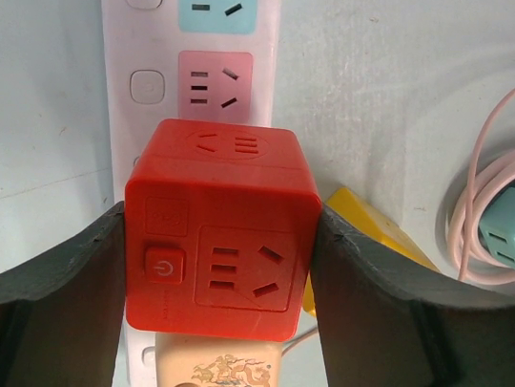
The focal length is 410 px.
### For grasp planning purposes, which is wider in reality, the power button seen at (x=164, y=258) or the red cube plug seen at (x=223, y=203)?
red cube plug

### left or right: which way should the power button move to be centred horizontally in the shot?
right

